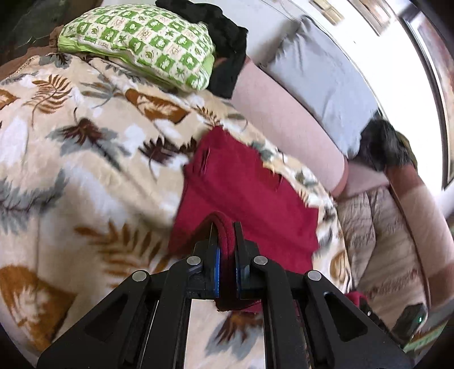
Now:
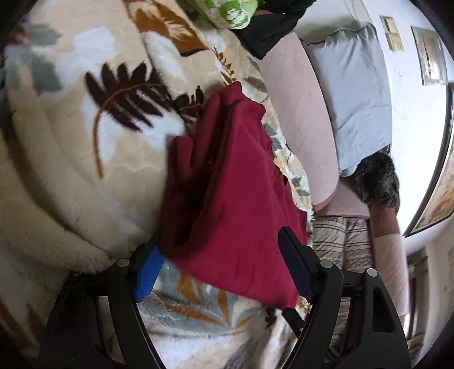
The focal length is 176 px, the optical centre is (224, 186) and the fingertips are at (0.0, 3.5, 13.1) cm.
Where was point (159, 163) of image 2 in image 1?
[179, 175]
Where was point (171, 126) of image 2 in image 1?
[181, 160]
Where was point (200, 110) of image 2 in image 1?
[195, 149]
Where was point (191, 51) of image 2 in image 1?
[181, 118]
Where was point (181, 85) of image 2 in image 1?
[180, 141]
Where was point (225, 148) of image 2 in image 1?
[207, 167]
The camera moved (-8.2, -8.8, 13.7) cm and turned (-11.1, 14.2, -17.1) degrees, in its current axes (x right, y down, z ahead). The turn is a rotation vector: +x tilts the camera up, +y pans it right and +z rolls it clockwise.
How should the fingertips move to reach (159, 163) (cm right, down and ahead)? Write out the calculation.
Match in image 1: (179, 175)
Lens distortion: small
Without the rotation = (179, 175) rotated by (11.1, -14.2, 17.1) degrees = (138, 115)
Shift in y = 115 - 163 = -48 px
Pixels from centre = 115 - 186 = -71 px
Depth = (focal length * move down - pixels from centre * move ahead) / shift = (176 * (-8.8) - (-71) * 13.7) / (-48) = (-1548.8 - (-972.7)) / (-48) = -576.1 / (-48) = 12.0 cm
Right of the camera ~ -4.8 cm
Down from the camera ~ -1.7 cm
Offset = (right, down, depth) - fingertips = (-4.8, -1.7, 12.0) - (0.0, 3.5, 13.1) = (-4.8, -5.2, -1.1) cm
Between the fingers? no
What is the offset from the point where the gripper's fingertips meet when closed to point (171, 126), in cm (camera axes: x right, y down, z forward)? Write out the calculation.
Match in image 1: (181, 160)
Lens distortion: too large to triangulate
Depth ~ 13.9 cm
Right of the camera ~ -4.6 cm
Down from the camera ~ -5.1 cm
Offset = (right, down, depth) - fingertips = (-4.6, -5.1, 13.9) - (0.0, 3.5, 13.1) = (-4.6, -8.6, 0.8) cm
Between the fingers? no
